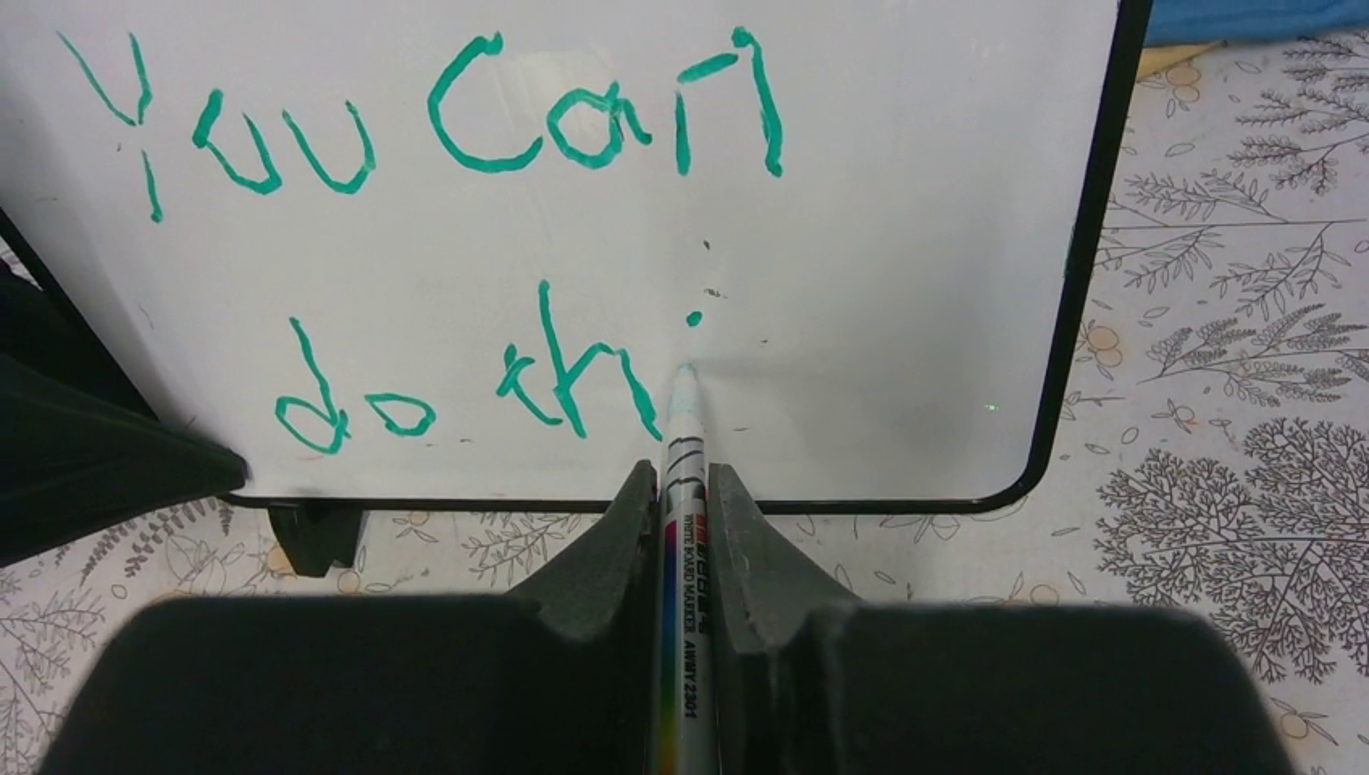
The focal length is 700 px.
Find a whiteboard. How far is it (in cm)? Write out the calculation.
Location: (364, 205)
Edge pixels: (34, 251), (1069, 251)
Size in the image = 1069 - 34 = 1035 px
Physical size ≈ 29.6 cm
Distance from the camera = focal length * physical size / size in the image = 700 * 29.6 / 1035 = 20.0 cm
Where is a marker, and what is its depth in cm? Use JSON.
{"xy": [686, 722], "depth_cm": 9.1}
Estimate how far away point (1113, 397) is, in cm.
24.4
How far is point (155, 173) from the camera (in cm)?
19.1
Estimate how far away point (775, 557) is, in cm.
9.3
